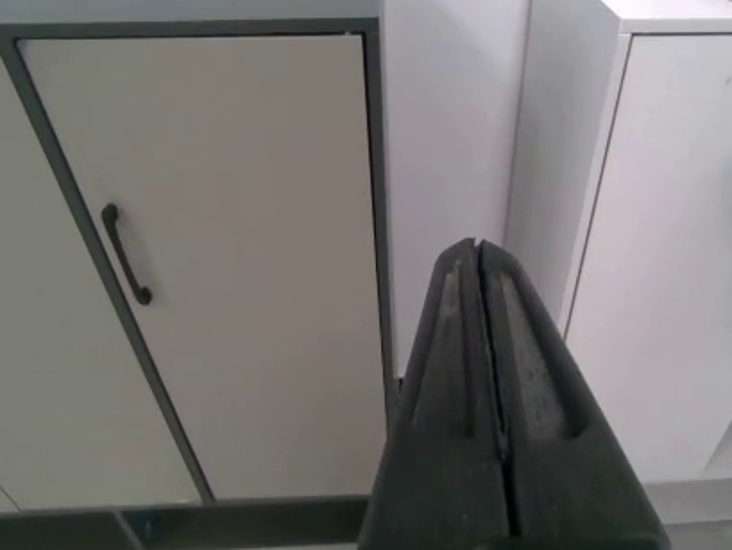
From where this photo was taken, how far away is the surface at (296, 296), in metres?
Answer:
0.498 m
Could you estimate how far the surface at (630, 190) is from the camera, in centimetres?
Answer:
41.5 cm
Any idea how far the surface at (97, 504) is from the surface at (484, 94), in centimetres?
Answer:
66.3 cm
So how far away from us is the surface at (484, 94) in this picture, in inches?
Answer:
24.2 in
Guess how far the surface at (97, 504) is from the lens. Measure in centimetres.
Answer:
73.7 cm
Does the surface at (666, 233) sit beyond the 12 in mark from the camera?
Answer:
Yes
